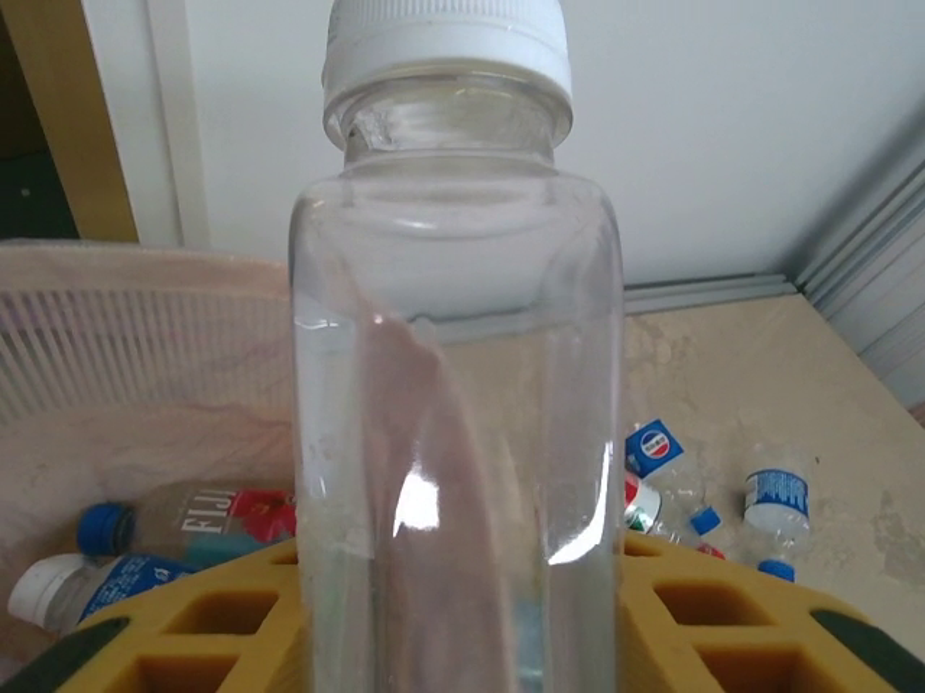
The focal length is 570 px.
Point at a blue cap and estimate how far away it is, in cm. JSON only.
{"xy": [107, 523], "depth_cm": 34.9}
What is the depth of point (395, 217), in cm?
6.6
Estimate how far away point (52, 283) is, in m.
0.236
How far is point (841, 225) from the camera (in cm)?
88.2
